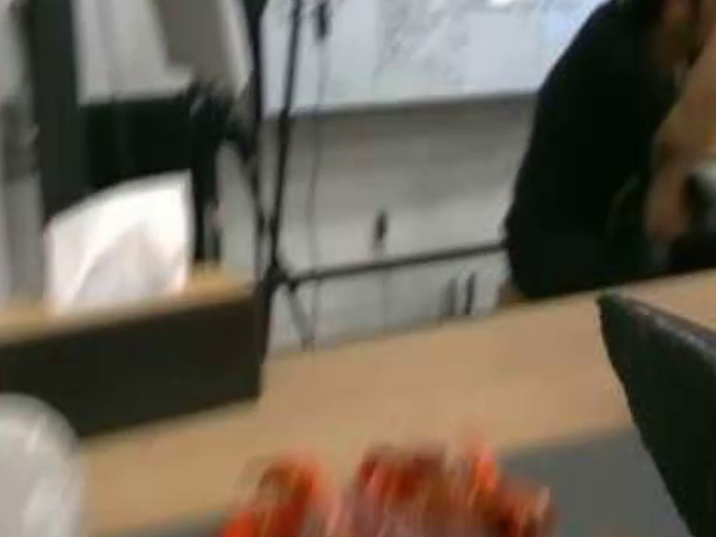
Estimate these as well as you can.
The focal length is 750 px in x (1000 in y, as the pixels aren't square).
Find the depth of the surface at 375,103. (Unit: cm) 278.6cm
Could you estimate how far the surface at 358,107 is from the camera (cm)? 276.0cm
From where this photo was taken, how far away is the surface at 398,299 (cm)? 320.6cm
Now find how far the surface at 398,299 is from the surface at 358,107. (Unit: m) 0.717m
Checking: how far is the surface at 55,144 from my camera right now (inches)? 29.5in
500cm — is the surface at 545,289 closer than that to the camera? Yes
